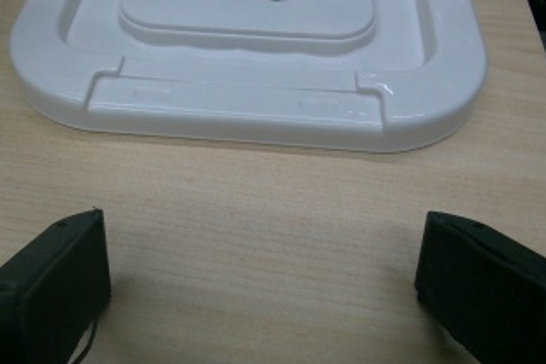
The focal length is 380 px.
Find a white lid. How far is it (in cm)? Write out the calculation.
Pixel: (326, 71)
Endpoints: (18, 74), (484, 74)
Apparent size = 484 - 18 = 466 px
True size ≈ 15.6 cm
Distance = focal length * true size / apparent size = 380 * 15.6 / 466 = 12.7 cm
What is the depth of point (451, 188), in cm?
11.9
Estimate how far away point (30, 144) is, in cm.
12.9
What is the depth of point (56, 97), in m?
0.123
